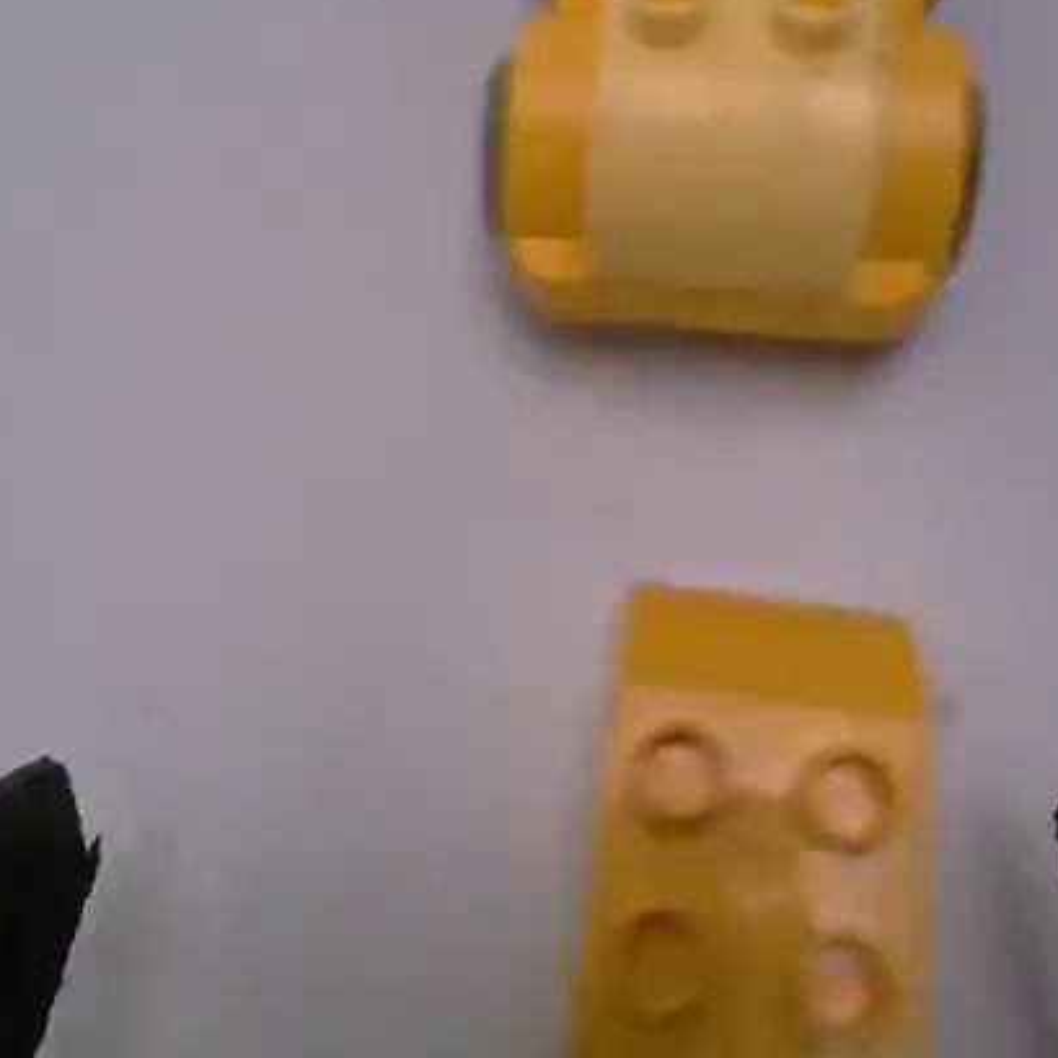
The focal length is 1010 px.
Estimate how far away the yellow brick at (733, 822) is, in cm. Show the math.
True size: about 3.2 cm
Endpoints: (592, 820), (928, 827)
Size in the image = sqrt((928 - 592)^2 + (827 - 820)^2) = 336 px
Depth = focal length * true size / size in the image = 1010 * 3.2 / 336 = 9.6 cm
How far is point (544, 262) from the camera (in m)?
0.13
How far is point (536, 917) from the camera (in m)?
0.11
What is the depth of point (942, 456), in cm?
13.4
